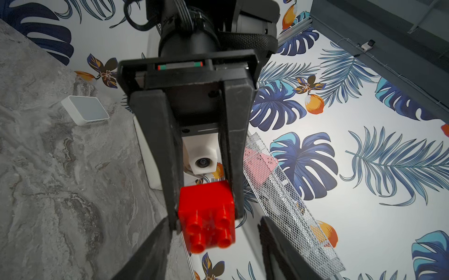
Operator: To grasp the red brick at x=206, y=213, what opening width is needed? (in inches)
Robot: 1.3 in
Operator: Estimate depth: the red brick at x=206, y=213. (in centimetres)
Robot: 9.4 cm
